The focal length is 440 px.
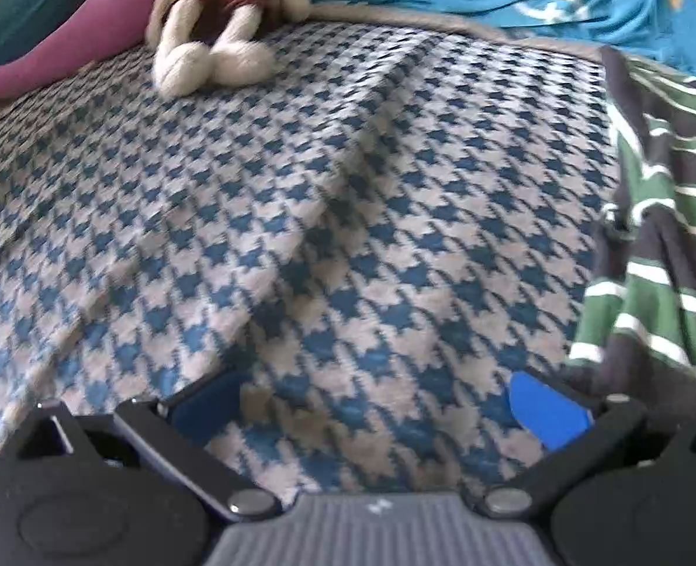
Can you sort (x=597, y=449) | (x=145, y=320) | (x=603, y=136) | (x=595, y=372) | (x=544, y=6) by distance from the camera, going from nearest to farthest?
1. (x=597, y=449)
2. (x=595, y=372)
3. (x=145, y=320)
4. (x=603, y=136)
5. (x=544, y=6)

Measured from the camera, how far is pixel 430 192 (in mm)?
213

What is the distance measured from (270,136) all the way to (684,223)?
232 millimetres

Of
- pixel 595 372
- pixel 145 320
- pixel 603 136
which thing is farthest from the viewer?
pixel 603 136

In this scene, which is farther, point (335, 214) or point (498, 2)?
point (498, 2)

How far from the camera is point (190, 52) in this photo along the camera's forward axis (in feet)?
0.890

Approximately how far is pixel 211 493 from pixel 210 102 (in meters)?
0.296

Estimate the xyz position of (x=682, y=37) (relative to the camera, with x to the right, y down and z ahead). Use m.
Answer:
(0.310, -0.230, 0.268)

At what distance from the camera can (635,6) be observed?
10.85 inches

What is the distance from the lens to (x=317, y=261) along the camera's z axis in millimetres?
183

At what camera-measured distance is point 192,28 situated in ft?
1.022

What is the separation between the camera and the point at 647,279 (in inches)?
5.47

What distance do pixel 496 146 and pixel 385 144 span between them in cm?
6.3

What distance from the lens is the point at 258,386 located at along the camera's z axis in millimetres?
148

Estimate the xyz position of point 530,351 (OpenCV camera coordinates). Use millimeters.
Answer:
(67, 26, 150)

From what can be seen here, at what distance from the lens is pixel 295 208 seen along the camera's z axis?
195 millimetres

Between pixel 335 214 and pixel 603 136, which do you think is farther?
pixel 603 136

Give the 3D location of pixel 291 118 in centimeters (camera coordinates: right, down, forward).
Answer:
(-3.8, -10.6, 26.8)

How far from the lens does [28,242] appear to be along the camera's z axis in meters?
0.208

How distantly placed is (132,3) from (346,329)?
0.429m

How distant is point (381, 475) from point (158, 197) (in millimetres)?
188

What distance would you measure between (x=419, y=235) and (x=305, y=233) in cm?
5.1
